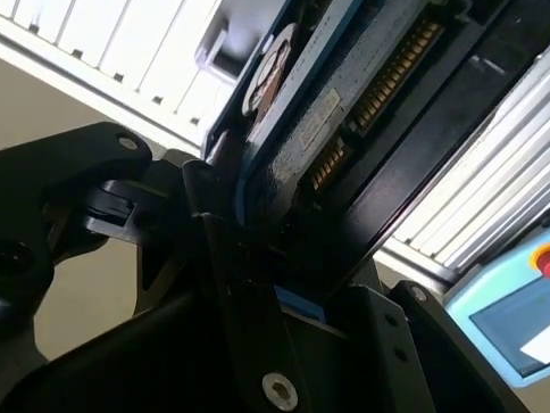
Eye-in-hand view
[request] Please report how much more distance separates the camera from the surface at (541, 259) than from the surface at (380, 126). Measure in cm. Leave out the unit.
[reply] 39
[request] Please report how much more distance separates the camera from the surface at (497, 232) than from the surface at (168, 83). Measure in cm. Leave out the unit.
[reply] 12
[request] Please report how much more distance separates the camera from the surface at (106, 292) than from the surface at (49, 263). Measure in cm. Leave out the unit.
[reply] 146
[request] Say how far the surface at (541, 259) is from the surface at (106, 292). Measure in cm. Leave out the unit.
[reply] 137
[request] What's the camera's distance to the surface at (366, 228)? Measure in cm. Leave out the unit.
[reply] 10
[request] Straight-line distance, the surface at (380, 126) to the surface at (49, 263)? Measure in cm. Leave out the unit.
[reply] 7
